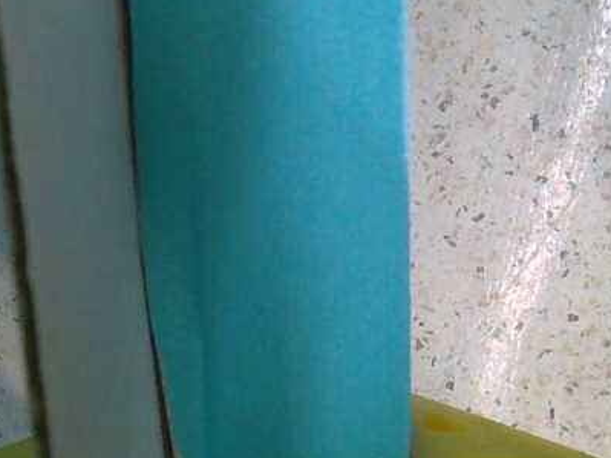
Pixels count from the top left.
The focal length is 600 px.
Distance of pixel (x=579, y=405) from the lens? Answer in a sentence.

It's about 20.2 centimetres away.

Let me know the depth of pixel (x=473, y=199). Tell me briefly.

Somewhere near 19.0 centimetres.

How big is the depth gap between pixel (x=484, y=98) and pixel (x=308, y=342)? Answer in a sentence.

Pixel (x=484, y=98) is 12.6 centimetres farther back.

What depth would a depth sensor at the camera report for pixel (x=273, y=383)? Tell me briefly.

About 5.9 centimetres.

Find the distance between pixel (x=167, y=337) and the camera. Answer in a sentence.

Its depth is about 5.6 centimetres.

